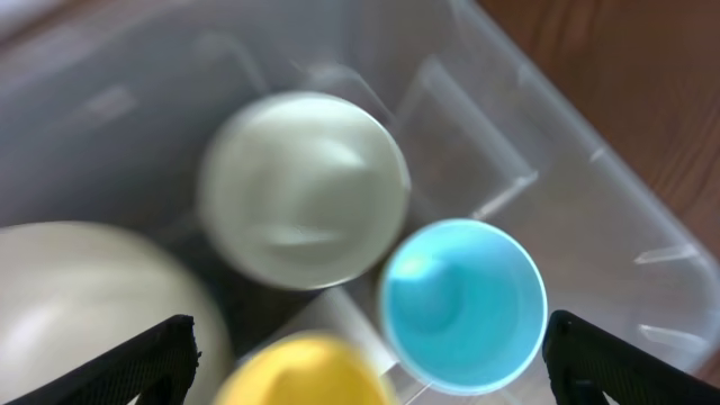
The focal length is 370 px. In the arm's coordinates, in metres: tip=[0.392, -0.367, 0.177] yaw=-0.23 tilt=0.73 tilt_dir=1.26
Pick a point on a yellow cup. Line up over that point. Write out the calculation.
Yellow cup: pixel (304, 377)
Going straight down, the gripper lands at: (342, 314)
Offset right in the image ~ -0.018 m
Offset up in the image ~ -0.022 m
Image right, in the arm's axes = (cos(yaw), sin(yaw)) = (cos(-0.23), sin(-0.23)) = (0.974, -0.228)
Image up, in the arm's axes = (-sin(yaw), cos(yaw)) = (0.228, 0.974)
Move = offset right * image right + offset up * image up = -0.018 * (0.974, -0.228) + (-0.022) * (0.228, 0.974) = (-0.023, -0.017) m
Target = tip + move = (0.392, -0.367) + (-0.023, -0.017) = (0.369, -0.384) m
Length of the move = sqrt((-0.023)**2 + (-0.017)**2) = 0.029 m
Lined up to begin with (within 0.02 m)? 0.029 >= 0.02, so no
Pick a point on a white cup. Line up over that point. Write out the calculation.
White cup: pixel (304, 185)
Going straight down, the gripper lands at: (342, 314)
Offset right in the image ~ -0.028 m
Offset up in the image ~ 0.080 m
Image right, in the arm's axes = (cos(yaw), sin(yaw)) = (cos(-0.23), sin(-0.23)) = (0.974, -0.228)
Image up, in the arm's axes = (-sin(yaw), cos(yaw)) = (0.228, 0.974)
Move = offset right * image right + offset up * image up = -0.028 * (0.974, -0.228) + 0.080 * (0.228, 0.974) = (-0.009, 0.084) m
Target = tip + move = (0.392, -0.367) + (-0.009, 0.084) = (0.383, -0.283) m
Length of the move = sqrt((-0.009)**2 + 0.084**2) = 0.084 m
Lined up to begin with (within 0.02 m)? 0.084 >= 0.02, so no
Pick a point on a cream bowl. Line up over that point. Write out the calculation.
Cream bowl: pixel (78, 304)
Going straight down, the gripper lands at: (342, 314)
Offset right in the image ~ -0.138 m
Offset up in the image ~ 0.005 m
Image right, in the arm's axes = (cos(yaw), sin(yaw)) = (cos(-0.23), sin(-0.23)) = (0.974, -0.228)
Image up, in the arm's axes = (-sin(yaw), cos(yaw)) = (0.228, 0.974)
Move = offset right * image right + offset up * image up = -0.138 * (0.974, -0.228) + 0.005 * (0.228, 0.974) = (-0.133, 0.036) m
Target = tip + move = (0.392, -0.367) + (-0.133, 0.036) = (0.259, -0.331) m
Length of the move = sqrt((-0.133)**2 + 0.036**2) = 0.138 m
Lined up to begin with (within 0.02 m)? 0.138 >= 0.02, so no
